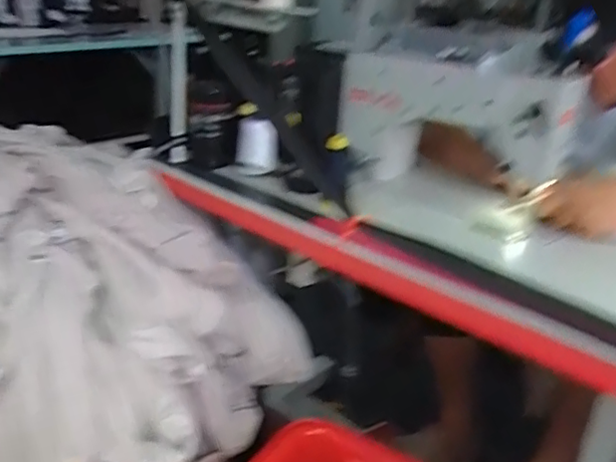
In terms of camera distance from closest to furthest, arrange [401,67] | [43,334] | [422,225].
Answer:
[43,334], [422,225], [401,67]

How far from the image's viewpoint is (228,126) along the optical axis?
3.710 ft

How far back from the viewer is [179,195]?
1.017 metres

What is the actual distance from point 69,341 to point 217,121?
510 mm

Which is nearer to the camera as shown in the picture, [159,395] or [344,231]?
[159,395]

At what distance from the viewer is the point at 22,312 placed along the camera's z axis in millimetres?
767

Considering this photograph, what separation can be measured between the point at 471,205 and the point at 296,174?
0.310 metres

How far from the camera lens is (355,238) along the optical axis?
861mm

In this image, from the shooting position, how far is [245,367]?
1023 mm

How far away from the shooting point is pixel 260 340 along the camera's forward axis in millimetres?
1018

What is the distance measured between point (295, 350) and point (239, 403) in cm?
12.9

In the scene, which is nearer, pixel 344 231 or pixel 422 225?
pixel 344 231

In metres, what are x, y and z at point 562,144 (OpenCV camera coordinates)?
(0.386, -0.131, 0.961)

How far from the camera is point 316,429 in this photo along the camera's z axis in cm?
100.8

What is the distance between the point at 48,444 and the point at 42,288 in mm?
218

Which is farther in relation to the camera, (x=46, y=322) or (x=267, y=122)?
(x=267, y=122)

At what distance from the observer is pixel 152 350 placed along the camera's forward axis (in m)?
0.810

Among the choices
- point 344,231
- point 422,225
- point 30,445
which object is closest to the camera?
point 30,445

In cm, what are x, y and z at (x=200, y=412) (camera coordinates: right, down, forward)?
(-15.8, 26.7, 89.8)

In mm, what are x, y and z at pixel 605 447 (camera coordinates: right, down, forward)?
(397, 289, 848)

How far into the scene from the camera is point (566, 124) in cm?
94.4

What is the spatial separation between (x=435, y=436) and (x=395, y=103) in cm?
76.9

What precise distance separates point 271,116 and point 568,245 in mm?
544
